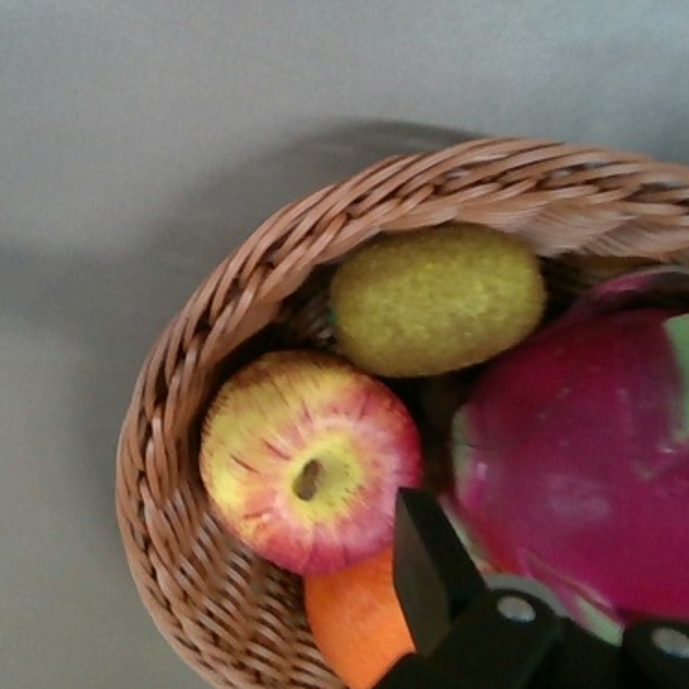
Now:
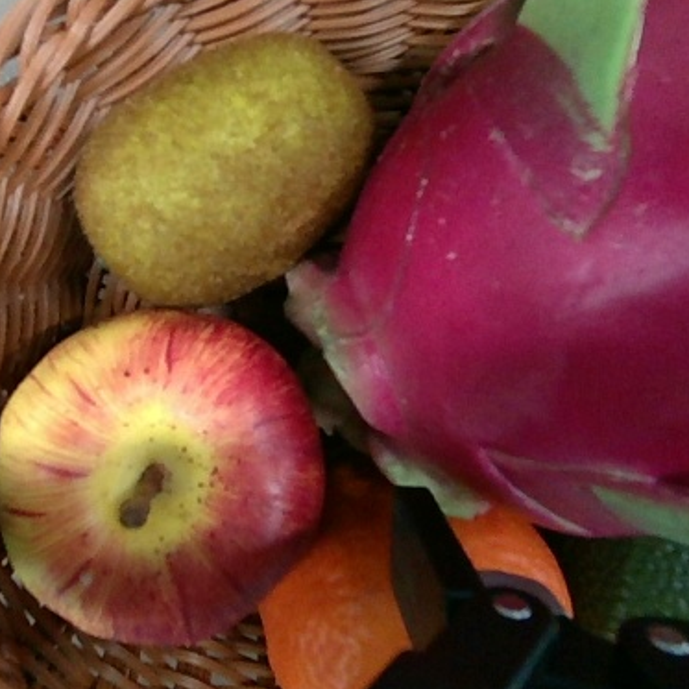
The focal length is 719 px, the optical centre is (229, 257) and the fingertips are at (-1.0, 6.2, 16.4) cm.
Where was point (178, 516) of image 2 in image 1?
[327, 502]
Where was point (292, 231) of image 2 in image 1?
[464, 366]
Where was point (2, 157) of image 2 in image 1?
[323, 252]
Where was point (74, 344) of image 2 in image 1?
[307, 375]
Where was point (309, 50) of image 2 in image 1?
[528, 266]
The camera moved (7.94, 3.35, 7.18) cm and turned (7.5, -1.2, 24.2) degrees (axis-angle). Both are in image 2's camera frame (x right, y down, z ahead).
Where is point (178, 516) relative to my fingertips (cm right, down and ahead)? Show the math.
In image 1: (327, 502)
Lens distortion: small
With the camera's turn undone = (327, 502) rotated by (-7.5, 1.2, -24.2) degrees = (465, 541)
Disparity in x = 465 - 178 = 287 px
Pixels from centre = 465 - 229 = 236 px
Depth = (focal length * move right - pixels from centre * move ahead) / disparity = (719 * 7.94 - 236 * 7.18) / 287 = (5708.86 - 1694.48) / 287 = 4014.38 / 287 = 14.0 cm
Right of the camera = (x - centre x) * depth / focal length = (178 - 229) * 14.0 / 719 = -1.0 cm
Down from the camera = (y - centre y) * depth / focal length = (516 - 257) * 14.0 / 719 = 5.0 cm
Offset = (right, down, depth) - fingertips = (-1.0, 5.0, 14.0) - (-1.0, 6.2, 16.4) = (0.0, -1.2, -2.4) cm
Between the fingers? maybe
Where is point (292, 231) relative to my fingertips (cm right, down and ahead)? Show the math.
In image 1: (464, 366)
Lens distortion: small
With the camera's turn undone = (464, 366) rotated by (-7.5, 1.2, -24.2) degrees = (530, 350)
Disparity in x = 530 - 292 = 238 px
Pixels from centre = 530 - 229 = 301 px
Depth = (focal length * move right - pixels from centre * move ahead) / disparity = (719 * 7.94 - 301 * 7.18) / 238 = (5708.86 - 2161.18) / 238 = 3547.68 / 238 = 14.9 cm
Right of the camera = (x - centre x) * depth / focal length = (292 - 229) * 14.9 / 719 = 1.3 cm
Down from the camera = (y - centre y) * depth / focal length = (231 - 257) * 14.9 / 719 = -0.5 cm
Offset = (right, down, depth) - fingertips = (1.3, -0.5, 14.9) - (-1.0, 6.2, 16.4) = (2.3, -6.7, -1.5) cm
Between the fingers? no
